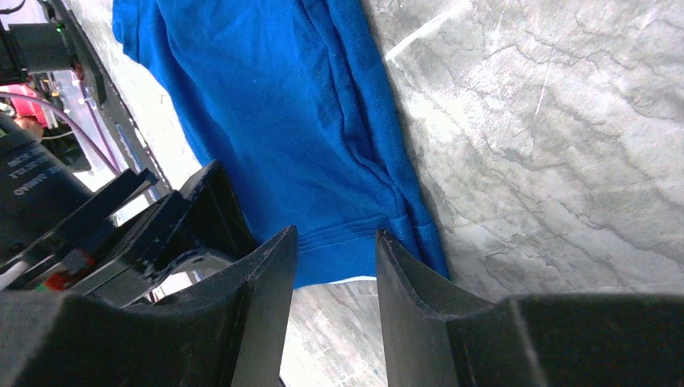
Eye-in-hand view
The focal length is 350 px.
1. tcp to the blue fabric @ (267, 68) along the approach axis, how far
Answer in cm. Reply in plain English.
Projected onto the approach axis, the distance from the fingertips to the blue fabric comes to 6.7 centimetres.
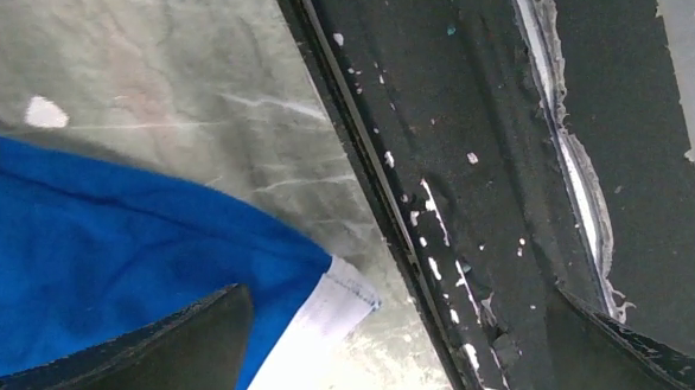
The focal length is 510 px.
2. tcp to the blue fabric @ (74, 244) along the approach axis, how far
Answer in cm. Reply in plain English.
Projected onto the approach axis, the distance from the fingertips to the blue fabric comes to 0.9 centimetres.
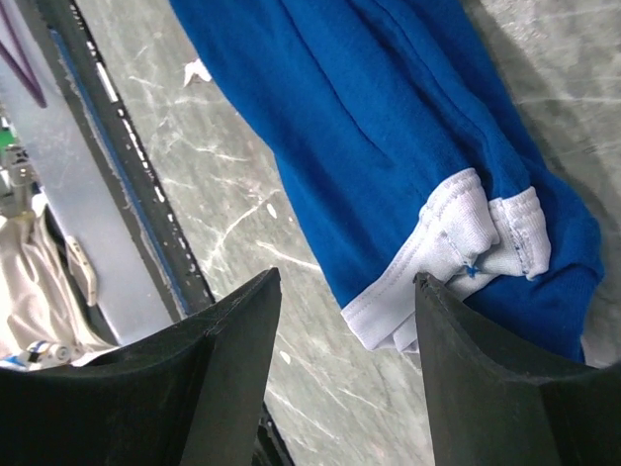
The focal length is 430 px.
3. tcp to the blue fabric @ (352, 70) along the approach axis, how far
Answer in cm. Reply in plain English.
Projected onto the approach axis, the distance from the fingertips to the blue fabric comes to 3.5 centimetres.
